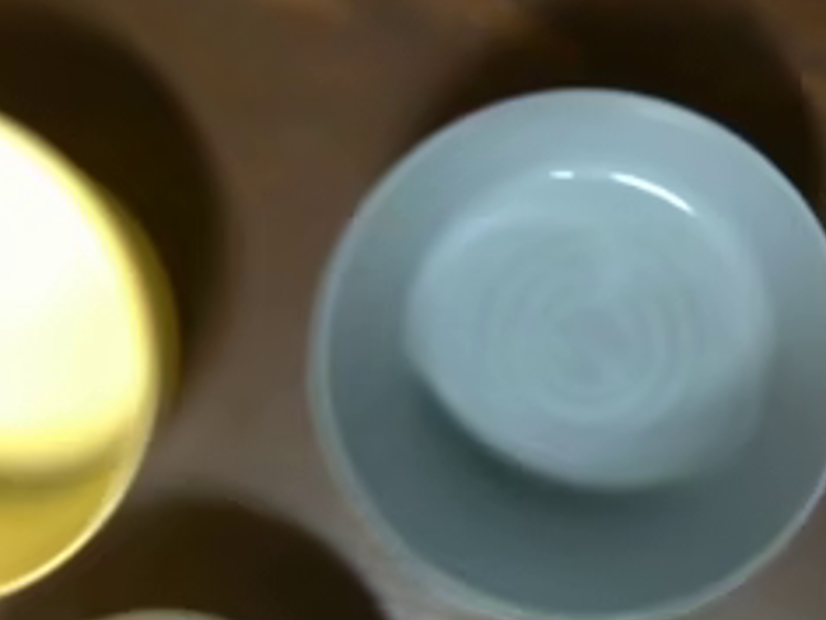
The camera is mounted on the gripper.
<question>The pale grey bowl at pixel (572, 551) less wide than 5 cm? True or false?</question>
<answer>false</answer>
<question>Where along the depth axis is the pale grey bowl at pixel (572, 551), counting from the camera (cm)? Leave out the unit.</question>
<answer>28.7</answer>
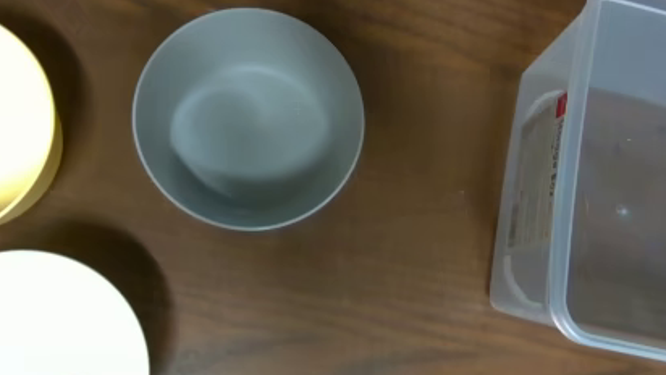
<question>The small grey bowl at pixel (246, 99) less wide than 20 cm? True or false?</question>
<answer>true</answer>
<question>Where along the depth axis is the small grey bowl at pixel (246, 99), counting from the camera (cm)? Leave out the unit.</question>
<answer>32.0</answer>
